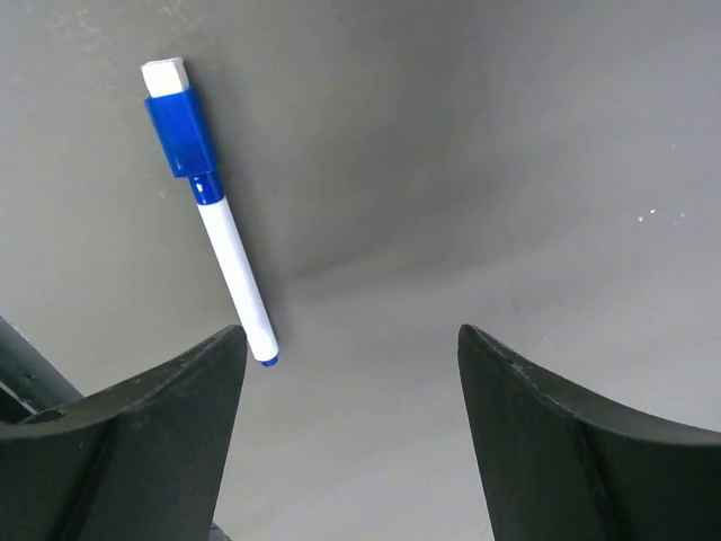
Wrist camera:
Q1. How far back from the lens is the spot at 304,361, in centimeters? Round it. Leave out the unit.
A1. 19

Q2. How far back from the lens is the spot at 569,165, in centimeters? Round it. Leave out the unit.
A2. 16

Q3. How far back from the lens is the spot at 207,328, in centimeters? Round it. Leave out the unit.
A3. 17

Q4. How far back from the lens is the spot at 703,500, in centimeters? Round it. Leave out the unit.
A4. 5

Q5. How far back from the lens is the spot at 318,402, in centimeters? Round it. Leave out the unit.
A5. 20

